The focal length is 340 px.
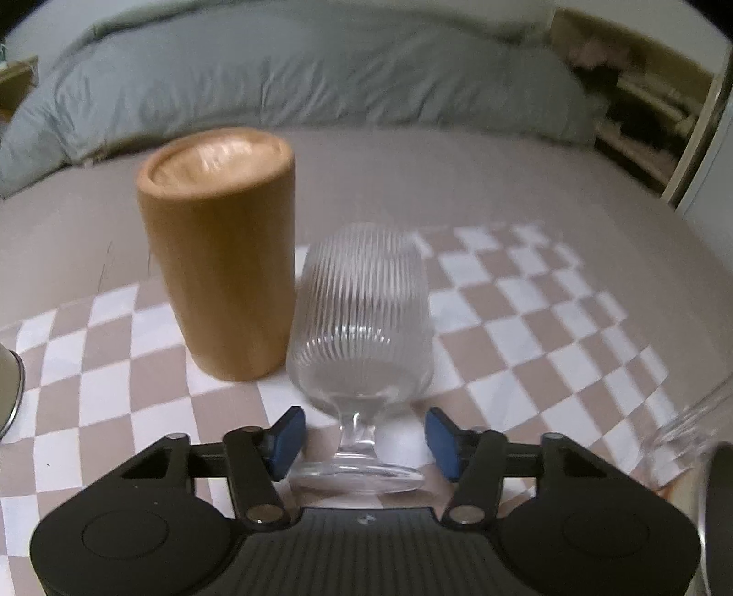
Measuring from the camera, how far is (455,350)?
0.224m

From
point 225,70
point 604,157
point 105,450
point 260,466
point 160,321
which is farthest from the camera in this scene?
point 604,157

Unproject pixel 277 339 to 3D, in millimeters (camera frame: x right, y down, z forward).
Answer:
(-47, 3, 182)

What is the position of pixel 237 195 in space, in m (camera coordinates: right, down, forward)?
(-0.045, -0.049, 0.107)

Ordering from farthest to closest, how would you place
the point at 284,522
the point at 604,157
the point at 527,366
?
the point at 604,157 → the point at 527,366 → the point at 284,522

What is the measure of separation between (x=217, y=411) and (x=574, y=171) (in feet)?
3.468

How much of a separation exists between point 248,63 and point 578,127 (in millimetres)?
1123

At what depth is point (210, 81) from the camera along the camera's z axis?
0.513m

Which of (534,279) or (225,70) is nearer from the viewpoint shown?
(534,279)

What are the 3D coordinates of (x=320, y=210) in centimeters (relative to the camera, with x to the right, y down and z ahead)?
(-6.0, -17.0, 44.6)

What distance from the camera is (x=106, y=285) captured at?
308 millimetres

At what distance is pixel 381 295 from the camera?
0.475 ft

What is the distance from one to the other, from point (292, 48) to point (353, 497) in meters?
0.859

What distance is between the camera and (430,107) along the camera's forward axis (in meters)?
0.747

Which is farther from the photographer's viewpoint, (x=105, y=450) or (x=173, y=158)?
(x=105, y=450)

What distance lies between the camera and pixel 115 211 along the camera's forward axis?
398 mm

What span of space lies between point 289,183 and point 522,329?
0.202m

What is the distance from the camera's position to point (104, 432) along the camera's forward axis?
150mm

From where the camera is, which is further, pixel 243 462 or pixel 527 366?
pixel 527 366

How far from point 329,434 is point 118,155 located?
29.25 inches

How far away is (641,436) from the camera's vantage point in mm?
199

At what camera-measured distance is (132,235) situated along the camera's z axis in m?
0.371

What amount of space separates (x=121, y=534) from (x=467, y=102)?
105.6 cm
